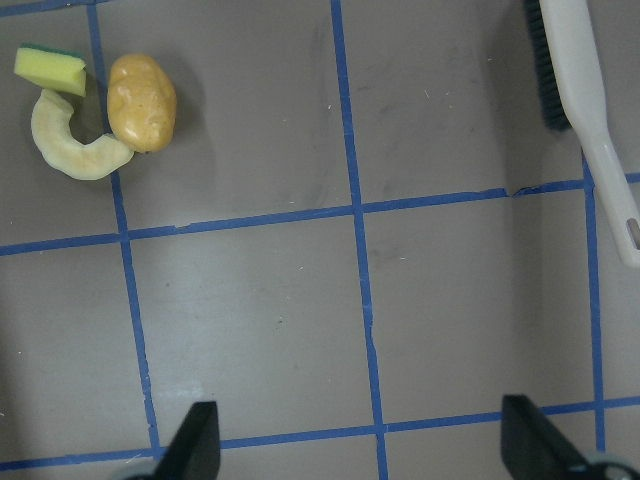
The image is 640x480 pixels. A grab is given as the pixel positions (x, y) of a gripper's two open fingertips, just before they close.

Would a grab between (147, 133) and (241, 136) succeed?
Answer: No

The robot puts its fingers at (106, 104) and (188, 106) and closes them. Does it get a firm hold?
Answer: Yes

